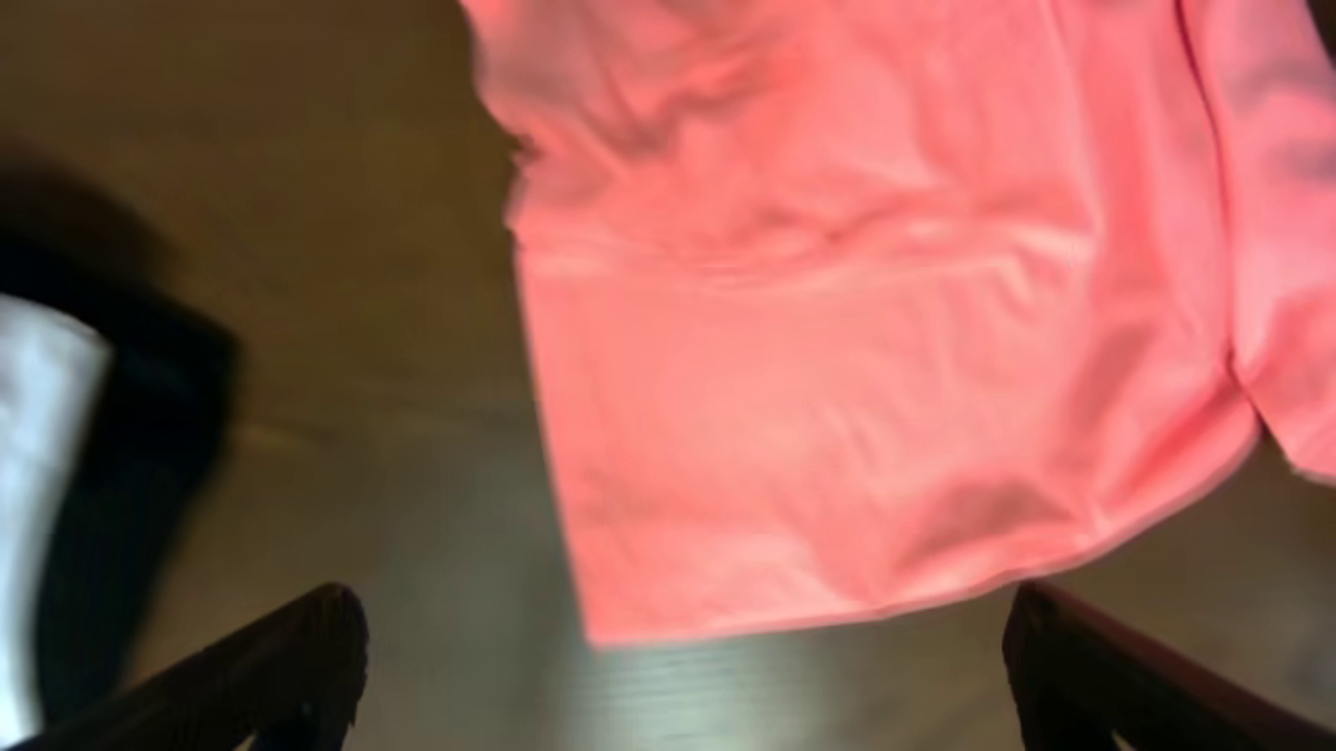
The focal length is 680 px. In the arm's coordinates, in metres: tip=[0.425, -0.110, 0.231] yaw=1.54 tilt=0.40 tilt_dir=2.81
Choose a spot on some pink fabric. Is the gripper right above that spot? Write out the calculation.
Pink fabric: pixel (925, 230)
Going straight down, the gripper lands at: (609, 410)
Offset right in the picture: about 0.158 m
Offset up in the picture: about 0.091 m
Picture right, in the arm's axes = (cos(yaw), sin(yaw)) = (cos(1.54), sin(1.54)) = (0.031, 1.000)
Picture up, in the arm's axes = (-sin(yaw), cos(yaw)) = (-1.000, 0.031)
Move = offset right * picture right + offset up * picture up = 0.158 * (0.031, 1.000) + 0.091 * (-1.000, 0.031) = (-0.086, 0.161) m
New position = tip + move = (0.425, -0.110) + (-0.086, 0.161) = (0.339, 0.051) m
Distance to move = sqrt((-0.086)^2 + 0.161^2) = 0.183 m
Lined up (within 0.02 m)? 0.183 >= 0.02, so no
